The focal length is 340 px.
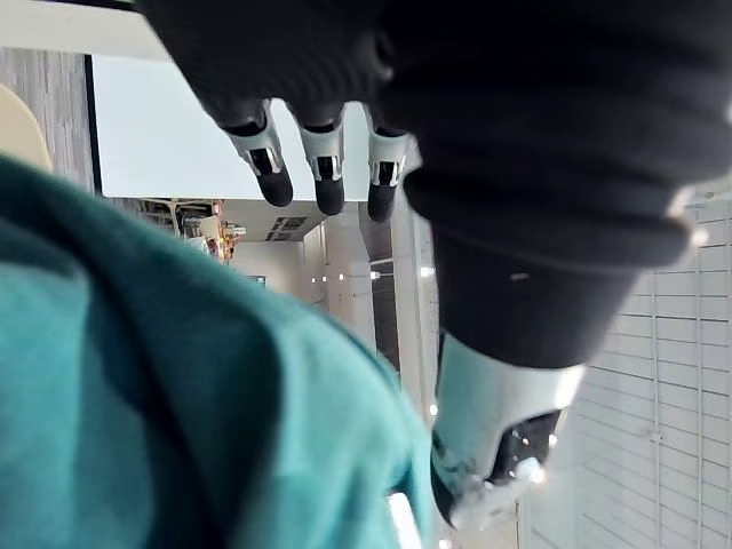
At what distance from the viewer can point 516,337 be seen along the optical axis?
0.06 metres

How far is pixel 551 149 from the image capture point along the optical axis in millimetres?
43

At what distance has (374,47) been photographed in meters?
0.05

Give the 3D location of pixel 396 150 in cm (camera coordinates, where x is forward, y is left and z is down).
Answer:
(15.8, -1.0, -6.2)

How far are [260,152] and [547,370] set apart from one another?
0.11 m

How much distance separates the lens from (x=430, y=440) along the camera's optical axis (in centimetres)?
8.6

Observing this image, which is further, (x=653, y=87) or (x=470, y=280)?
(x=470, y=280)

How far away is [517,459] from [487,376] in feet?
0.08

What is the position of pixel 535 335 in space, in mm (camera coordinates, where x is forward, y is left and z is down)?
(63, -29, 9)

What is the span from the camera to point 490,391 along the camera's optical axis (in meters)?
0.07

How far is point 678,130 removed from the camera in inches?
1.62

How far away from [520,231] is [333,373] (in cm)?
3.8

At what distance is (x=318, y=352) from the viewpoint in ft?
0.20

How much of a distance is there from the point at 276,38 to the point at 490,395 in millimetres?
73

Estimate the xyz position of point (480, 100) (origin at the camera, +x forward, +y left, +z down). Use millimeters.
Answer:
(42, -13, -23)

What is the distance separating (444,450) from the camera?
0.263ft

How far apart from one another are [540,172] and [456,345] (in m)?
0.04

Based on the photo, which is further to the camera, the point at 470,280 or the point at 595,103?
the point at 470,280

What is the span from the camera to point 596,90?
0.128ft

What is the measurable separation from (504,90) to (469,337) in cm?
4.4

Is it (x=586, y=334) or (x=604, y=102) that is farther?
(x=586, y=334)
